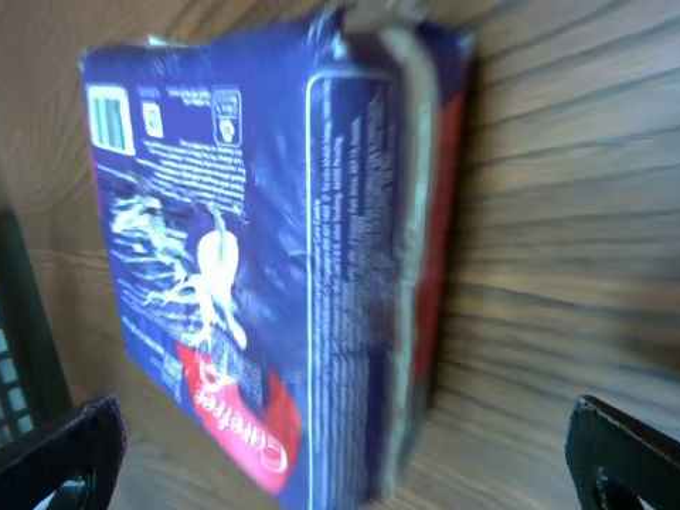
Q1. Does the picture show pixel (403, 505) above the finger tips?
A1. no

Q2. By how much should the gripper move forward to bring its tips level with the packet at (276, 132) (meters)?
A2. about 0.021 meters

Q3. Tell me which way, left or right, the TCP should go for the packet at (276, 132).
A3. left

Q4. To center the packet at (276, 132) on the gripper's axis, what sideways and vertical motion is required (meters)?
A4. 0.013 meters to the left, 0.055 meters up

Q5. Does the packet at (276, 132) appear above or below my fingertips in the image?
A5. above

